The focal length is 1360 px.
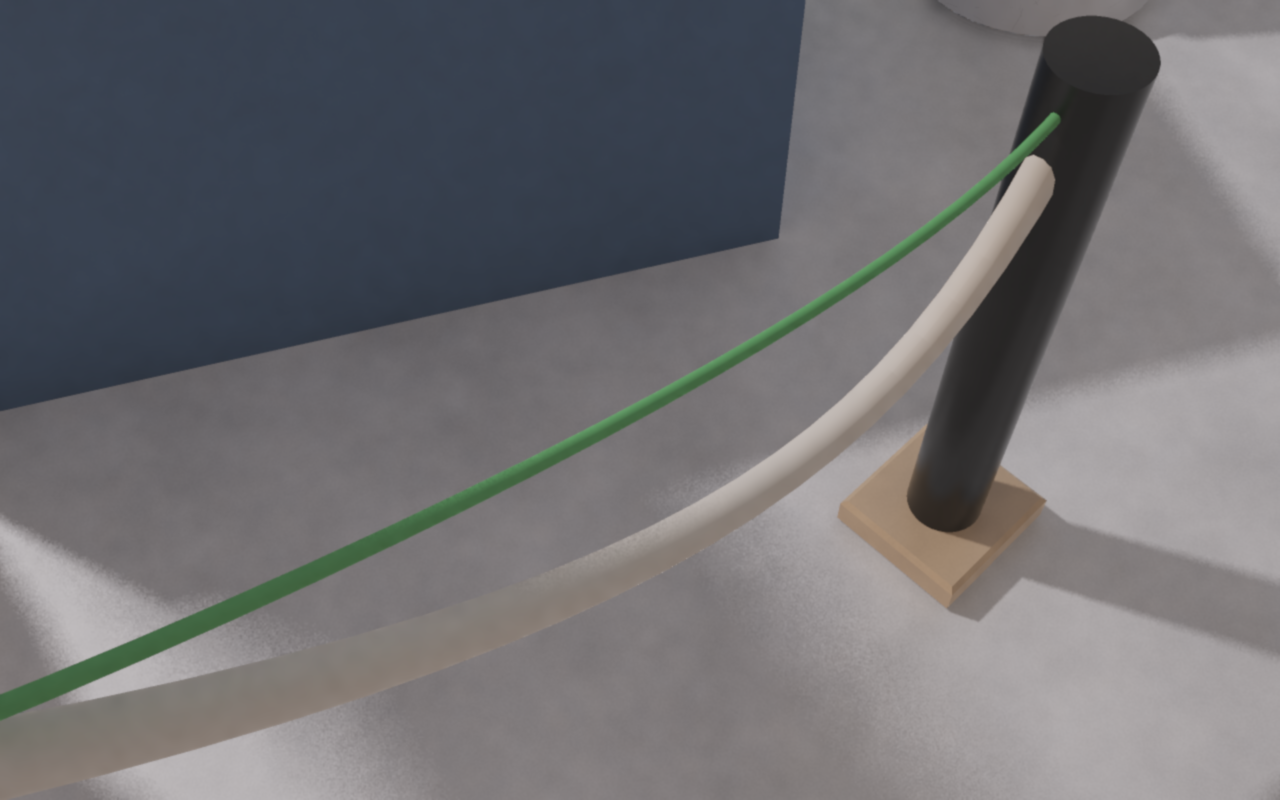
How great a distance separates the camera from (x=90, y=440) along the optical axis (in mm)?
561

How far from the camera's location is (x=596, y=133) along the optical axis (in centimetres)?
53.3

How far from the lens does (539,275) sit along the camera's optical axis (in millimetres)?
593

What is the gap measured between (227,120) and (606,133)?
144mm

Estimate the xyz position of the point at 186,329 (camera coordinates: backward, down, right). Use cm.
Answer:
(-56.0, -2.9, -18.7)

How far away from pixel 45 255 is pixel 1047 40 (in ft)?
1.199

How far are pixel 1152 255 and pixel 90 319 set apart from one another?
1.497ft

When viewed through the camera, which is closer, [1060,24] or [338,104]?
[1060,24]

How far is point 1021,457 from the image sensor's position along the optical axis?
0.551 metres

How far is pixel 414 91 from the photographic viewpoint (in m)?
0.490

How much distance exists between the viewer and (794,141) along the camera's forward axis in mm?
652

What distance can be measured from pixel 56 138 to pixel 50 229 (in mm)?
45

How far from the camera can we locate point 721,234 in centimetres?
60.5

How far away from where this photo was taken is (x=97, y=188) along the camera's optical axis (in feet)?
1.597

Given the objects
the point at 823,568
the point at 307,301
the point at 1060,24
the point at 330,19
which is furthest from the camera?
the point at 307,301

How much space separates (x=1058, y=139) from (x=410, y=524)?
0.206 m

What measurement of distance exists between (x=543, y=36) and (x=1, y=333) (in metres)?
0.244

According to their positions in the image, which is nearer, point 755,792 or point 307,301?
point 755,792

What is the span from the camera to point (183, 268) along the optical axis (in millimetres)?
531

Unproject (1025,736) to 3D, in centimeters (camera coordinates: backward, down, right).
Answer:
(-48.6, 12.1, 13.8)

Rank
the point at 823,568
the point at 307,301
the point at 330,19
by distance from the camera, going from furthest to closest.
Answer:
the point at 307,301, the point at 823,568, the point at 330,19

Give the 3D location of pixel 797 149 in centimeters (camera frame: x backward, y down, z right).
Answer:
(-64.9, -12.0, 7.5)

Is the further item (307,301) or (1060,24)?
(307,301)
